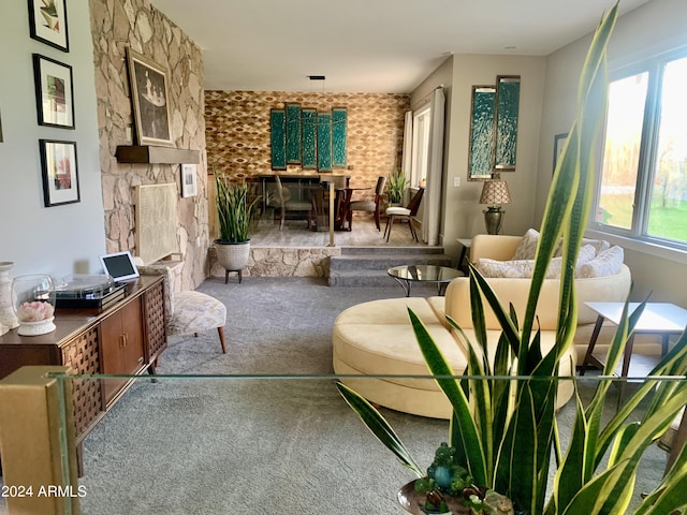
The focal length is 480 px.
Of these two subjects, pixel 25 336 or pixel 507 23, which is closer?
pixel 25 336

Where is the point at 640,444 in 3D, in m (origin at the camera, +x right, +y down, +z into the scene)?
(0.50, 0.32, 0.81)

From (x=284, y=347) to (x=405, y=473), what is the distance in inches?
86.8

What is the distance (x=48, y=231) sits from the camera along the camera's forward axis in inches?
100

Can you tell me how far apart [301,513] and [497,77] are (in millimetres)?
5368

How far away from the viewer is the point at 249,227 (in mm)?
7820

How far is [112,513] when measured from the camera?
163 centimetres

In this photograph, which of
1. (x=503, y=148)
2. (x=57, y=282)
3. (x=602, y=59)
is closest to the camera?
(x=602, y=59)

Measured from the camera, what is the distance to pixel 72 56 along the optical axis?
2.75m

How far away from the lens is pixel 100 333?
90.2 inches

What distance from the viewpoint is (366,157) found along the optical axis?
950 centimetres

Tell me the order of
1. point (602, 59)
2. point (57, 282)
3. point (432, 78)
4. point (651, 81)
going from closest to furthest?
point (602, 59), point (57, 282), point (651, 81), point (432, 78)

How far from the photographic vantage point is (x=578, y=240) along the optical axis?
760 mm

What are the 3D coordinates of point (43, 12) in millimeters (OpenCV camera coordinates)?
(-1524, -1246, 2432)

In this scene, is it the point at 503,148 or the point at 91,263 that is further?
the point at 503,148

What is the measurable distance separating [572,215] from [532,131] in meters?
5.64

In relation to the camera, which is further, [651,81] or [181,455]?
[651,81]

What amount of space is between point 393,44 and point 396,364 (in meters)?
4.11

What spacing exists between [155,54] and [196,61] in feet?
4.84

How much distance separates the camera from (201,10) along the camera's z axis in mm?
4227

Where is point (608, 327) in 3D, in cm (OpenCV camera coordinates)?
(170, 45, 308)

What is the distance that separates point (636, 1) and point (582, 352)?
112 inches

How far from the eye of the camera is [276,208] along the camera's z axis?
898 centimetres
